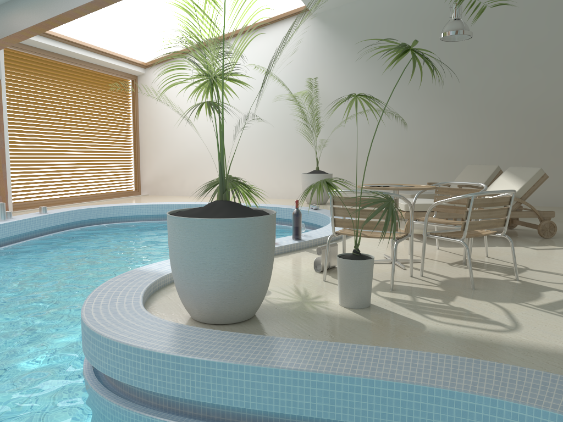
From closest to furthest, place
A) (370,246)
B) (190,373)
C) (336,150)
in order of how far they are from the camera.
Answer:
1. (190,373)
2. (370,246)
3. (336,150)

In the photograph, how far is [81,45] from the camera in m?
9.82

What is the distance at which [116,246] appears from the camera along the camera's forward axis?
22.2 ft

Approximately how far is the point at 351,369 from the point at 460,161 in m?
9.11

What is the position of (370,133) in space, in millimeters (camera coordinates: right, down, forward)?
(1976, -1708, 10782)

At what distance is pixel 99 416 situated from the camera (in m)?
2.33

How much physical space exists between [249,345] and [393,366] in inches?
26.8

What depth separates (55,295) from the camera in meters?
4.35

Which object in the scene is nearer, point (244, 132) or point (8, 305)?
point (8, 305)

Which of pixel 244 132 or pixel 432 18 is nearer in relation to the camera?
pixel 432 18

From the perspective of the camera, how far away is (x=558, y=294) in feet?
11.5

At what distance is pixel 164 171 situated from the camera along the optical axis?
12344mm

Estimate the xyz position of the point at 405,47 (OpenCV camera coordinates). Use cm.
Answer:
(72, -95, 282)

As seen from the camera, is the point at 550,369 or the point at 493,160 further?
the point at 493,160

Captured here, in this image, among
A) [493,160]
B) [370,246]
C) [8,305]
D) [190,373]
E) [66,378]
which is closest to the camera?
[190,373]

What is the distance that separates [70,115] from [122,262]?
6009 mm

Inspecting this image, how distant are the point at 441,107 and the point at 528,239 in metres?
5.14

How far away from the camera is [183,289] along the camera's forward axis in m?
2.81

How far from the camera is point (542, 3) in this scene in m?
9.58

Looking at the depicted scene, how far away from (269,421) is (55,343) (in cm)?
176

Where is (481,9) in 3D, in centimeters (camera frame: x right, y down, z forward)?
(136, -137, 332)

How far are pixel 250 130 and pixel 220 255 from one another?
9162mm

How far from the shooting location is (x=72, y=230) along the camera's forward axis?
323 inches
